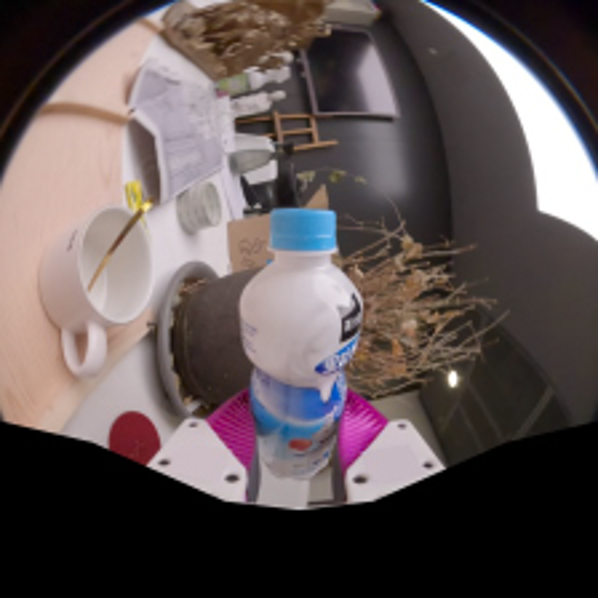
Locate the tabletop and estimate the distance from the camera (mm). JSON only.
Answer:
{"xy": [214, 254], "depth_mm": 499}

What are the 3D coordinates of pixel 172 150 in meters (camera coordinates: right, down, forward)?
(-0.210, -0.240, 0.279)

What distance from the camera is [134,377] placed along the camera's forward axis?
199 mm

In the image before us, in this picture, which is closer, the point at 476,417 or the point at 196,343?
the point at 196,343

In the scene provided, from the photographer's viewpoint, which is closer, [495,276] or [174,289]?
[174,289]

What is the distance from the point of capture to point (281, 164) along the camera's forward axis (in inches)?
75.78

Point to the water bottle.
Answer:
(297, 343)

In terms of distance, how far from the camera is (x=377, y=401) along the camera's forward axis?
144.48 inches

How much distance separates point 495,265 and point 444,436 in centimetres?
258.8

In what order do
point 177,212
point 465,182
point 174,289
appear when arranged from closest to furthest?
point 174,289
point 177,212
point 465,182

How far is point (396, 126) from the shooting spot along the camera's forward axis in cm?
179.9

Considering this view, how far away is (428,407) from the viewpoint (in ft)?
10.373

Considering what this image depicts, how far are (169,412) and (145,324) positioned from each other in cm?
12.6

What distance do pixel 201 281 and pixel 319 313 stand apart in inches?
12.53

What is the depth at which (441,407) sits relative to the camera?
2.739 metres

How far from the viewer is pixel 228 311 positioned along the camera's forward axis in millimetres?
268

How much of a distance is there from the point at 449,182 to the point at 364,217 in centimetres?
122.1

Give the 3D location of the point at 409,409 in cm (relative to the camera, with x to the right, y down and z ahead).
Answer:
(187.0, 191.8, 333.6)

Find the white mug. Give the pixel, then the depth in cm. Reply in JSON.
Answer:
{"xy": [108, 268], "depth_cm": 14.3}

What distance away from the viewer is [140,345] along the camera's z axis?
0.726ft
